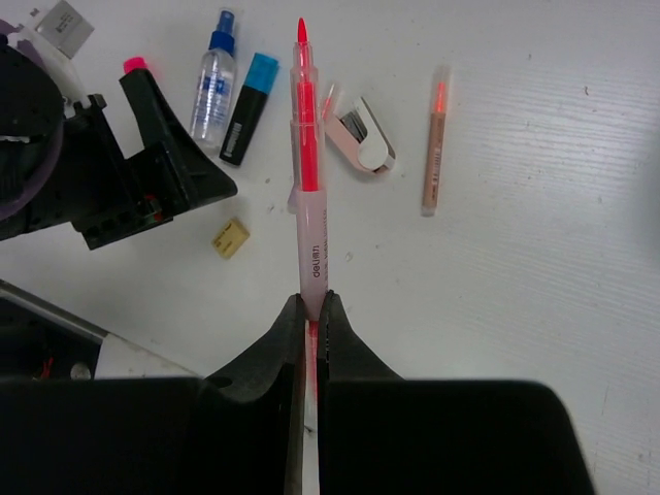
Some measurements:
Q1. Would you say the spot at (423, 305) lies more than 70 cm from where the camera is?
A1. No

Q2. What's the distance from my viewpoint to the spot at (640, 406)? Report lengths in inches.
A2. Approximately 11.1 in

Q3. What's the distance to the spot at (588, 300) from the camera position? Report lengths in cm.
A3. Approximately 29.4 cm

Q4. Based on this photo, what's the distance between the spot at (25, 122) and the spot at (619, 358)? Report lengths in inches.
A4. Approximately 14.9 in

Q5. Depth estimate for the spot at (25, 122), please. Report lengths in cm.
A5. Approximately 17.2 cm

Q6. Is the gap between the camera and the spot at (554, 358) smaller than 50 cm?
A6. Yes

